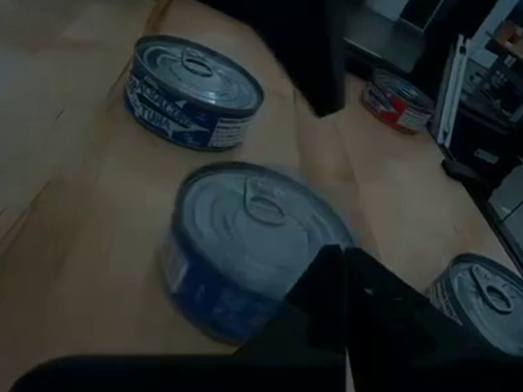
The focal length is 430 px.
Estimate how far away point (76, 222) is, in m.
0.182
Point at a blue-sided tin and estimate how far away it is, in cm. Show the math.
Location: (193, 96)
Edge pixels: (131, 65), (247, 123)
Apparent size = √((247 - 131)² + (123 - 65)²) = 130 px
Physical size ≈ 7.5 cm
Distance from the camera = focal length × physical size / apparent size = 430 × 7.5 / 130 = 24.8 cm
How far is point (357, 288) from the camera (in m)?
0.082
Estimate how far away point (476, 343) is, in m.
0.062
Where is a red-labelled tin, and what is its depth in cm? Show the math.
Location: (397, 103)
Edge pixels: (366, 84), (426, 120)
Apparent size = √((426 - 366)² + (120 - 84)²) = 70 px
Physical size ≈ 7.9 cm
Distance from the camera = focal length × physical size / apparent size = 430 × 7.9 / 70 = 48.5 cm
